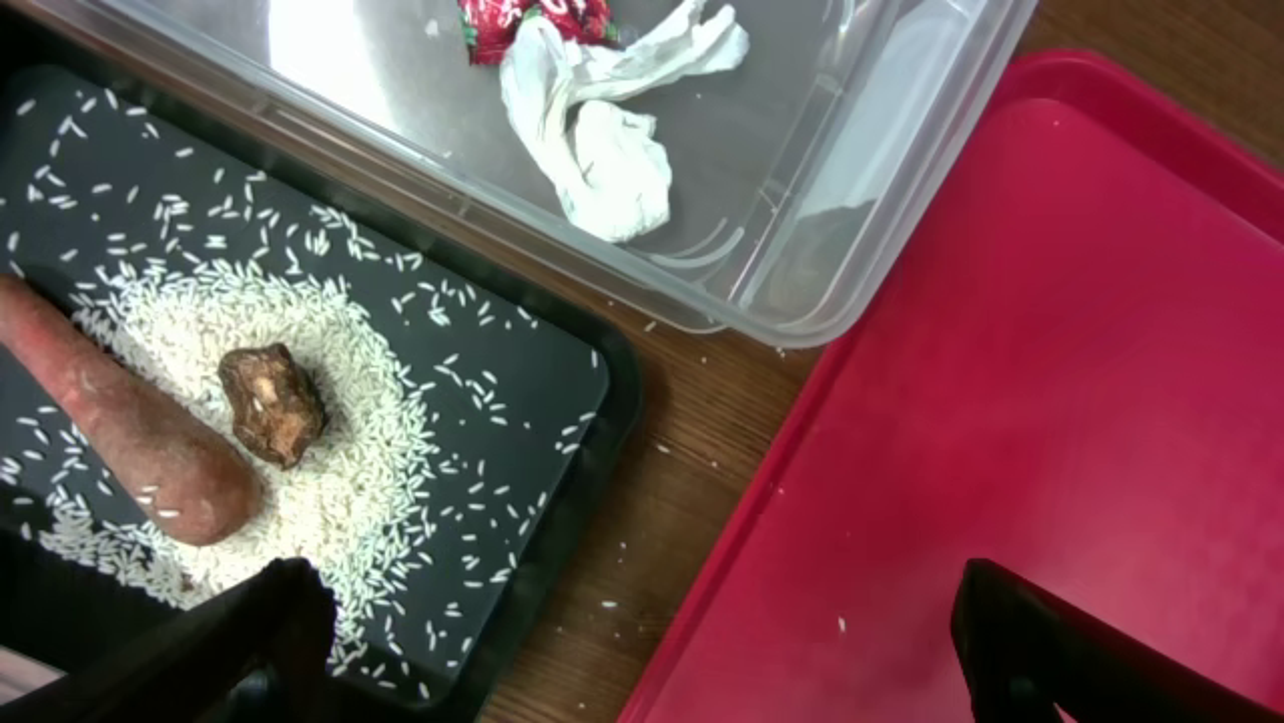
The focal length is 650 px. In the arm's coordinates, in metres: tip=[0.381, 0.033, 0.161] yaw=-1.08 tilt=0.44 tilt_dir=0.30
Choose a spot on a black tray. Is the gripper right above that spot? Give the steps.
Black tray: pixel (542, 362)
Going straight down, the gripper lands at: (603, 438)
Error right in the image ≈ -0.024 m
Error up in the image ≈ 0.030 m
Image right, in the arm's axes = (cos(yaw), sin(yaw)) = (cos(-1.08), sin(-1.08)) = (0.471, -0.882)
Image up, in the arm's axes = (-sin(yaw), cos(yaw)) = (0.882, 0.471)
Move = error right * image right + error up * image up = -0.024 * (0.471, -0.882) + 0.030 * (0.882, 0.471) = (0.015, 0.035) m
New position = tip + move = (0.381, 0.033) + (0.015, 0.035) = (0.396, 0.068) m
Length of the move = sqrt(0.015^2 + 0.035^2) = 0.038 m
Lined up (within 0.02 m)? 0.038 >= 0.02, so no
